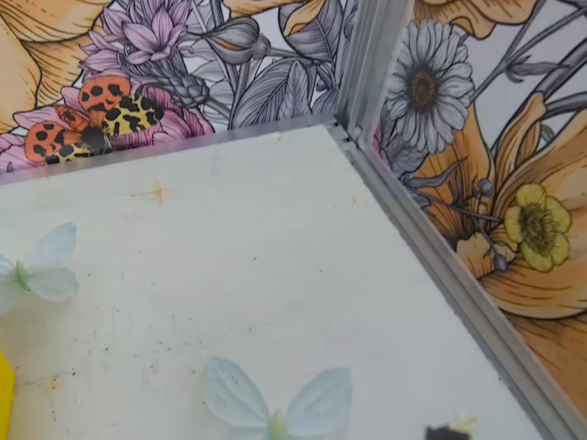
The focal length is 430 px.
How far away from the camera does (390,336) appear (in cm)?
34.6

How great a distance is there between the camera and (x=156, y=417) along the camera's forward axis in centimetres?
27.8

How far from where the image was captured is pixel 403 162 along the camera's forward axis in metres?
0.52

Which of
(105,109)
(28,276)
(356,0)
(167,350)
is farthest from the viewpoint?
(356,0)

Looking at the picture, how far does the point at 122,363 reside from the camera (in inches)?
11.73

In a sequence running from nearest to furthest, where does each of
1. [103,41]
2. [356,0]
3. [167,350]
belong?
[167,350] → [103,41] → [356,0]

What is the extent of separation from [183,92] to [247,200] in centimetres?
14.3

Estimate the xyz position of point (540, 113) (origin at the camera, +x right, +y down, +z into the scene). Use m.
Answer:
(0.176, -0.073, 0.361)

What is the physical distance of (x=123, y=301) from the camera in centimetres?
33.1

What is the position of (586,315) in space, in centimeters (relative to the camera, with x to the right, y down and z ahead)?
(20.7, 6.5, 36.0)

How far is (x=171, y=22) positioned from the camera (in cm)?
40.7

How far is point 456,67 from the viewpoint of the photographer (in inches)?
16.75

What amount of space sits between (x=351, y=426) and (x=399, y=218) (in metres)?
0.21

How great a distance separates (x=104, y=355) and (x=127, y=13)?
0.943 feet

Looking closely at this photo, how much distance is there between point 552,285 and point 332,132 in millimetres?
258

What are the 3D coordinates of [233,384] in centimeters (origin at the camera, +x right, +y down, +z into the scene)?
(-4.4, 11.0, 30.2)

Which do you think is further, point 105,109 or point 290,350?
point 105,109

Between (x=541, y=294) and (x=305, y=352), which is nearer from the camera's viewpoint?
(x=305, y=352)

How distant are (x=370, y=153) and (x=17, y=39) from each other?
403 millimetres

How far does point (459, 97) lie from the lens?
16.86 inches

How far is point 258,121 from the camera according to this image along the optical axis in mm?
534

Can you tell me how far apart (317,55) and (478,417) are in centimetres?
36.6

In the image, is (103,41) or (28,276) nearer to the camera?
(28,276)
